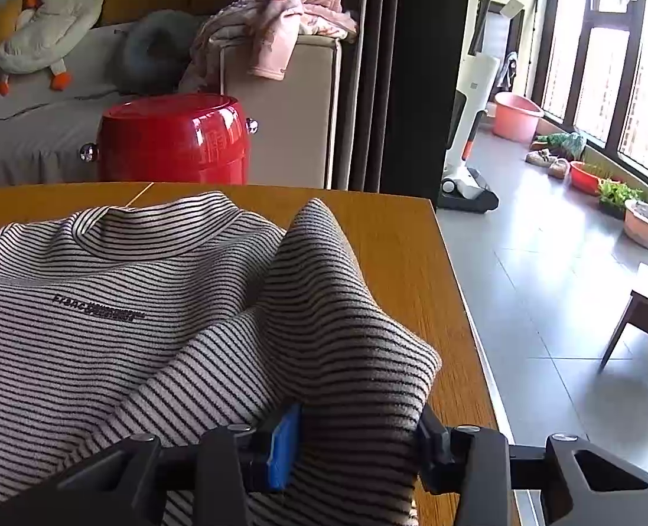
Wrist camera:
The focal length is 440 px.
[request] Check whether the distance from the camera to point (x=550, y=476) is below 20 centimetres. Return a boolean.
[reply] True
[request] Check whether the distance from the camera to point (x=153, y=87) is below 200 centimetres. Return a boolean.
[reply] True
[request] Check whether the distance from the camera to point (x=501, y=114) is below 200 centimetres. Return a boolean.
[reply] False
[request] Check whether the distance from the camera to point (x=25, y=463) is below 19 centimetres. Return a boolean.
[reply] True
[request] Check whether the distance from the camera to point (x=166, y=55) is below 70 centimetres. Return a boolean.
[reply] False
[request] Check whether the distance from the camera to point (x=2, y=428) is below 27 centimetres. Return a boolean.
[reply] True
